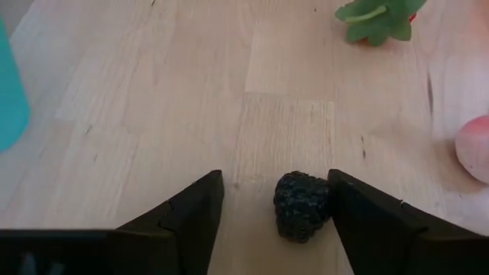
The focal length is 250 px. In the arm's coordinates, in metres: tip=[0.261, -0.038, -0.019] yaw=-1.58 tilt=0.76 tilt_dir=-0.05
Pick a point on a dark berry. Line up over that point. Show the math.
Dark berry: at (300, 206)
Going straight down, the gripper lands at: (269, 183)
Offset right in the image ~ 0.007 m
Offset up in the image ~ -0.014 m
Image right, in the arm's axes = (cos(yaw), sin(yaw)) = (cos(-1.58), sin(-1.58)) = (-0.009, -1.000)
Image up, in the arm's axes = (-sin(yaw), cos(yaw)) = (1.000, -0.009)
Move = offset right * image right + offset up * image up = 0.007 * (-0.009, -1.000) + (-0.014) * (1.000, -0.009) = (-0.014, -0.007) m
Goal = tip + move = (0.261, -0.038) + (-0.014, -0.007) = (0.247, -0.045) m
Length of the move = sqrt((-0.014)**2 + (-0.007)**2) = 0.016 m
Lined up already (within 0.02 m)? 0.016 < 0.02, so yes
